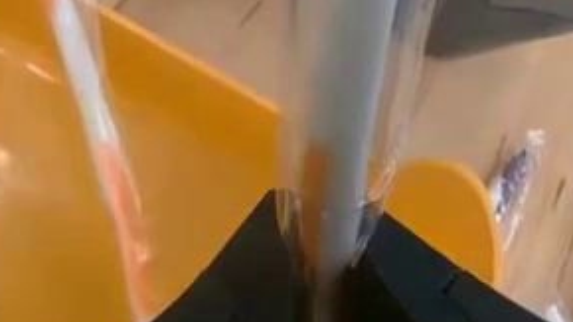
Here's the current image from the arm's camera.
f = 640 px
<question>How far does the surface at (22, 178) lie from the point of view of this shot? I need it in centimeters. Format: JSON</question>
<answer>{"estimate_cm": 22}</answer>
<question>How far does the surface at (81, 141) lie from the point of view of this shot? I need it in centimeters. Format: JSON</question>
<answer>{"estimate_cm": 23}</answer>
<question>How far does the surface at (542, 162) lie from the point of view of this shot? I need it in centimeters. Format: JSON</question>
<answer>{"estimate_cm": 30}</answer>
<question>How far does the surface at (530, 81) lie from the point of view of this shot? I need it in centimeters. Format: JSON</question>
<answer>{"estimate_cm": 31}</answer>
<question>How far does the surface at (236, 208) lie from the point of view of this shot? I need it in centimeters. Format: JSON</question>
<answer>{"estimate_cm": 24}</answer>
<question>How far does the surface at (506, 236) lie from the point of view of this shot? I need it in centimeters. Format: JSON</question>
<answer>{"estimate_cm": 29}</answer>
